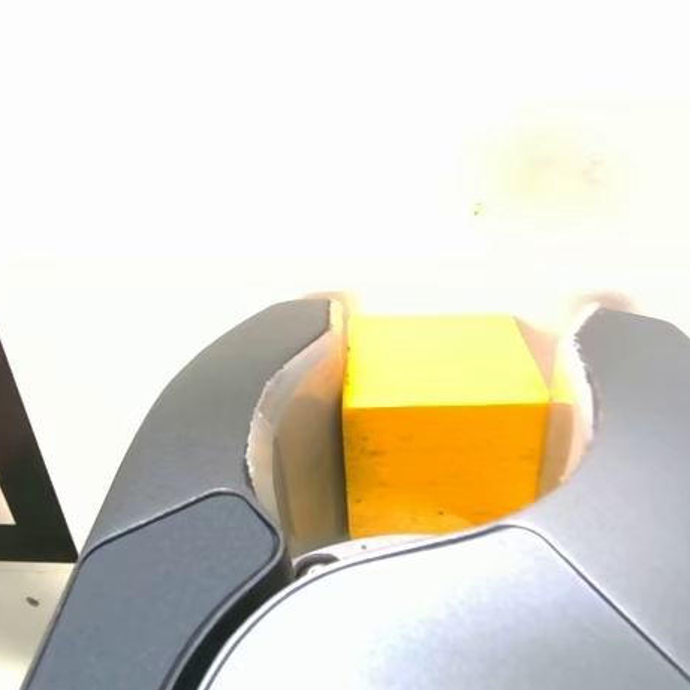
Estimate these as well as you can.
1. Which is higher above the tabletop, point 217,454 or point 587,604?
Point 587,604
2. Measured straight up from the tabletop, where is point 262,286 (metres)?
0.000 m
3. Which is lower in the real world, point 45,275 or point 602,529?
Point 45,275
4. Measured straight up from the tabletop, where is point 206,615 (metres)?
0.096 m
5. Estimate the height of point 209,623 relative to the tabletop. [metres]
0.097 m
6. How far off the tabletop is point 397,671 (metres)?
0.104 m
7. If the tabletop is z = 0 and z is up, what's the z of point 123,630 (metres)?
0.098 m
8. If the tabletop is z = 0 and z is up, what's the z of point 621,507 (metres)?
0.086 m
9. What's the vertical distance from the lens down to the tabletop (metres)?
0.135 m
